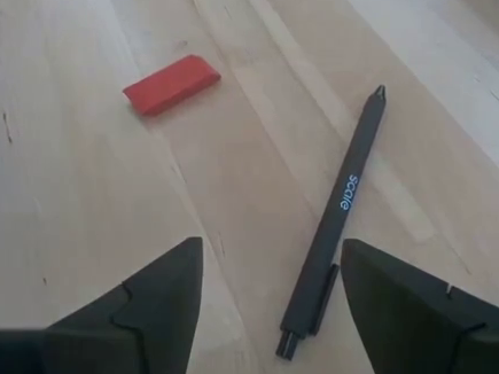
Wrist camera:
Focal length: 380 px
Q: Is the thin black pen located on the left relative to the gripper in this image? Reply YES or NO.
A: NO
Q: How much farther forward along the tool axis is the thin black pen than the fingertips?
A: That'd be 4.8 cm.
